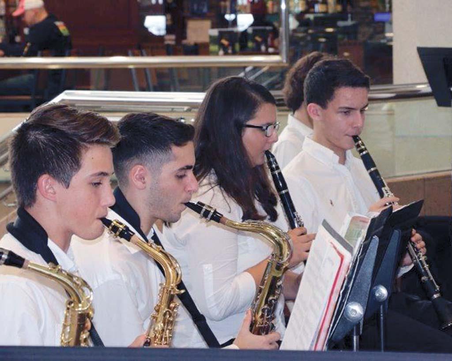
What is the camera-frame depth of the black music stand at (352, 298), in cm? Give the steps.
Opposite edges: (372, 237), (342, 339)
Physical span across the line of sight ≈ 25.1 cm
Span in pixels = √((372 − 342)² + (339 − 237)²) = 106 px
Focal length ≈ 1640 px
Distance = focal length × physical span ÷ span in pixels = 1640 × 25.1 ÷ 106 = 388.3 cm
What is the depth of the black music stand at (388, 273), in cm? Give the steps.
Opposite edges: (422, 201), (380, 348)
Physical span across the line of sight ≈ 40.3 cm
Span in pixels = √((422 − 380)² + (348 − 201)²) = 153 px
Distance = focal length × physical span ÷ span in pixels = 1640 × 40.3 ÷ 153 = 432.0 cm
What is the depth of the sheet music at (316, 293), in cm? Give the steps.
Opposite edges: (327, 222), (288, 350)
Physical span across the line of sight ≈ 27.6 cm
Span in pixels = √((327 − 288)² + (350 − 222)²) = 134 px
Distance = focal length × physical span ÷ span in pixels = 1640 × 27.6 ÷ 134 = 337.8 cm
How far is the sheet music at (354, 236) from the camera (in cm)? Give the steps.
Opposite edges: (370, 217), (353, 254)
Physical span across the line of sight ≈ 9.2 cm
Span in pixels = √((370 − 353)² + (254 − 217)²) = 41 px
Distance = focal length × physical span ÷ span in pixels = 1640 × 9.2 ÷ 41 = 368.0 cm
